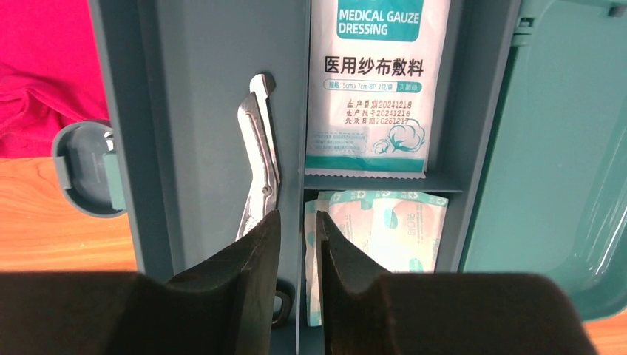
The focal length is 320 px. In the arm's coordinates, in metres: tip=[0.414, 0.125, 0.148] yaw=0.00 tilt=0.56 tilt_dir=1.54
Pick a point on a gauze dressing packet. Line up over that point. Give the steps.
Gauze dressing packet: pixel (377, 37)
Spot straight below the gripper: (298, 210)
Gap right in the image: about 0.035 m
Gap up in the image: about 0.079 m
Image right, in the arm's axes = (cos(yaw), sin(yaw)) = (cos(0.00), sin(0.00)) = (1.000, 0.000)
Image up, in the arm's axes = (-sin(yaw), cos(yaw)) = (0.000, 1.000)
Move = gap right * image right + gap up * image up = 0.035 * (1.000, 0.000) + 0.079 * (0.000, 1.000) = (0.035, 0.079) m
Target = tip + move = (0.414, 0.125) + (0.035, 0.079) = (0.449, 0.204) m
Length of the move = sqrt(0.035^2 + 0.079^2) = 0.086 m
Already lined up (within 0.02 m)? 0.086 >= 0.02, so no
